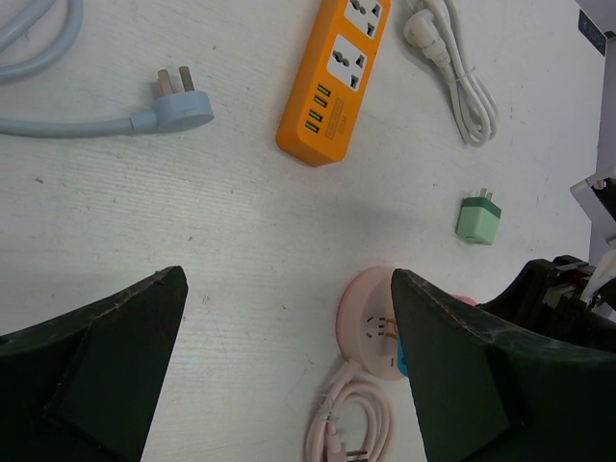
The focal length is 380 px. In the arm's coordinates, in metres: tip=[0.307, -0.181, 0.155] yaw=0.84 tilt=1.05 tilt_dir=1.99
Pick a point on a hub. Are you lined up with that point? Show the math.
Hub: pixel (371, 318)
Going straight down, the gripper lands at: (179, 263)
Gap right in the picture ≈ 0.153 m
Gap up in the picture ≈ -0.048 m
Picture right, in the arm's axes = (cos(yaw), sin(yaw)) = (cos(0.84), sin(0.84)) = (0.667, 0.745)
Picture up, in the arm's axes = (-sin(yaw), cos(yaw)) = (-0.745, 0.667)
Move = gap right * picture right + gap up * picture up = 0.153 * (0.667, 0.745) + (-0.048) * (-0.745, 0.667) = (0.138, 0.082) m
Goal = tip + move = (0.307, -0.181) + (0.138, 0.082) = (0.445, -0.099) m
Distance to move = sqrt(0.138^2 + 0.082^2) = 0.161 m
Lined up (within 0.02 m)? 0.161 >= 0.02, so no
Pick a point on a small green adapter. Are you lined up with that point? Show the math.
Small green adapter: pixel (478, 220)
Going straight down, the gripper lands at: (179, 263)
Gap right in the picture ≈ 0.312 m
Gap up in the picture ≈ 0.042 m
Picture right, in the arm's axes = (cos(yaw), sin(yaw)) = (cos(0.84), sin(0.84)) = (0.667, 0.745)
Picture up, in the arm's axes = (-sin(yaw), cos(yaw)) = (-0.745, 0.667)
Move = gap right * picture right + gap up * picture up = 0.312 * (0.667, 0.745) + 0.042 * (-0.745, 0.667) = (0.177, 0.260) m
Goal = tip + move = (0.307, -0.181) + (0.177, 0.260) = (0.484, 0.079) m
Distance to move = sqrt(0.177^2 + 0.260^2) = 0.315 m
Lined up (within 0.02 m)? 0.315 >= 0.02, so no
